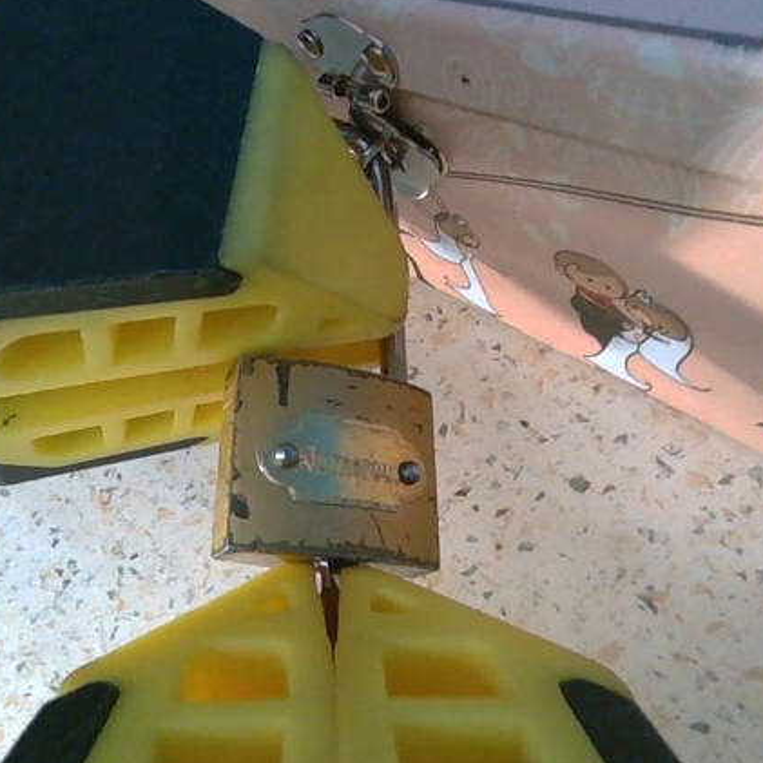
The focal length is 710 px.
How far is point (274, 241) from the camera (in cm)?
7.7
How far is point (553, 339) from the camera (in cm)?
15.2
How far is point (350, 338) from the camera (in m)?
0.096
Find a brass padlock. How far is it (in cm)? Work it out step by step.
Position in the image: (327, 444)
Endpoints: (324, 560), (338, 366)
Size in pixels = √((338 − 324)² + (560 − 366)²) = 195 px
True size ≈ 2.5 cm
Depth = focal length × true size ÷ size in pixels = 710 × 2.5 ÷ 195 = 9.1 cm
